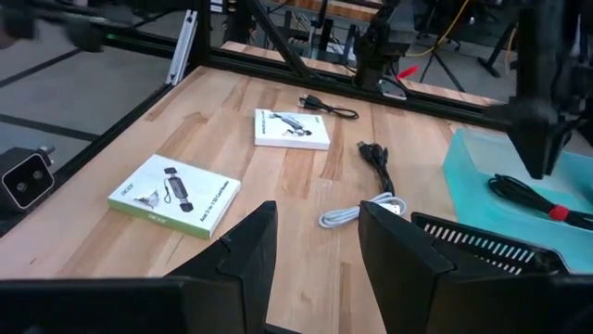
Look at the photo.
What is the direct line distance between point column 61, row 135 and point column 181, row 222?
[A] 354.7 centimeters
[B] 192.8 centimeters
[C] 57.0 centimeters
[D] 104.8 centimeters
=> B
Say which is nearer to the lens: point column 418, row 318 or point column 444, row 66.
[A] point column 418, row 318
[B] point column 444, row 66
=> A
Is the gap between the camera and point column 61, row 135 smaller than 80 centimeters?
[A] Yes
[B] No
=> B
